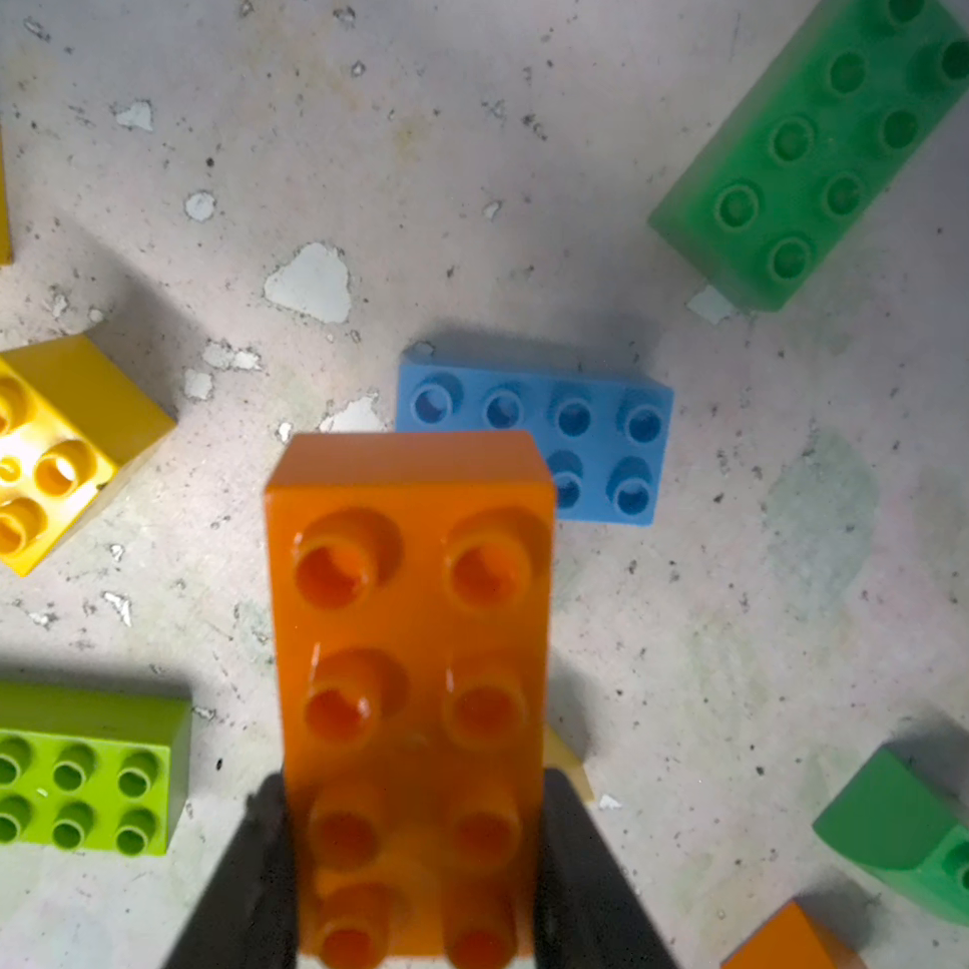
To find the yellow square brick seen at (38, 445) in the image after spotting the orange oblong lego brick seen at (412, 524), should I look right or left?
left
Which way would a fan aimed from the orange oblong lego brick seen at (412, 524) at the yellow square brick seen at (38, 445) push the air, left or right as seen by the camera?
left
With equal real widths, which would appear narrower in the image: the orange oblong lego brick seen at (412, 524) or the yellow square brick seen at (38, 445)?
the yellow square brick
At a constant speed, which of the yellow square brick seen at (38, 445) or the orange oblong lego brick seen at (412, 524) would the camera reach sooner if heading straight for it?
the orange oblong lego brick
